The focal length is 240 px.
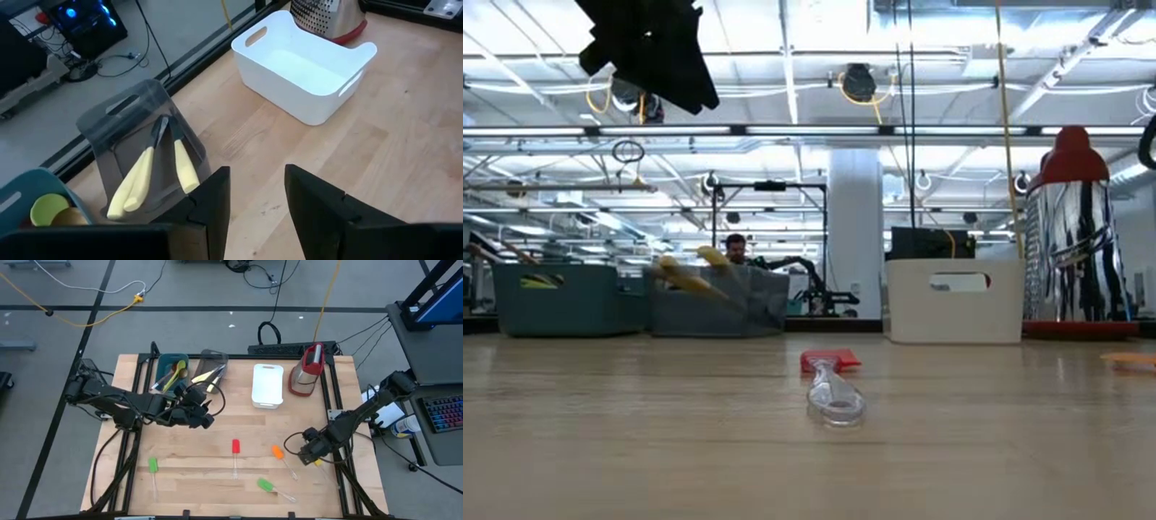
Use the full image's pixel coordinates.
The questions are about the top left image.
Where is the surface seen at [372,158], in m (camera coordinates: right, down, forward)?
(0.195, 0.036, 0.327)

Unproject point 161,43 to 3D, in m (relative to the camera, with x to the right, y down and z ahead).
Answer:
(-0.655, -0.803, 2.109)

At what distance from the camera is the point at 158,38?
7.101ft

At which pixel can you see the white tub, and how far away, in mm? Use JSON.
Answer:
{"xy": [304, 98], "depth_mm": 324}

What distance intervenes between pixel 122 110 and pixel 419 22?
59.2 centimetres

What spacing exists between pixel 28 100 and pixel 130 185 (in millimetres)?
2319

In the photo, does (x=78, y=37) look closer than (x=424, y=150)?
No

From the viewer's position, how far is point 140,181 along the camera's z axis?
0.273 m

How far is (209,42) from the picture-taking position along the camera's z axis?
200.0cm

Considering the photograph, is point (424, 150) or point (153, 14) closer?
point (424, 150)

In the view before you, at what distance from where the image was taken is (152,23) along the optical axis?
2.335 meters

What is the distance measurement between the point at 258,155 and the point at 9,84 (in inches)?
90.31

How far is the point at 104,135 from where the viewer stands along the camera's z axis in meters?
0.382

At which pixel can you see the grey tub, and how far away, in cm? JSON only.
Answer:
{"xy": [119, 119], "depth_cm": 38.8}

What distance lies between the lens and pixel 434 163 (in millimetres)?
310

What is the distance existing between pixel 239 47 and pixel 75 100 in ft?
6.289

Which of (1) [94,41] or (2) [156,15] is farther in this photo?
(2) [156,15]

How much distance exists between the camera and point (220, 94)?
443mm

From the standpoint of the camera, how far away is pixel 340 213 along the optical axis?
0.061 m
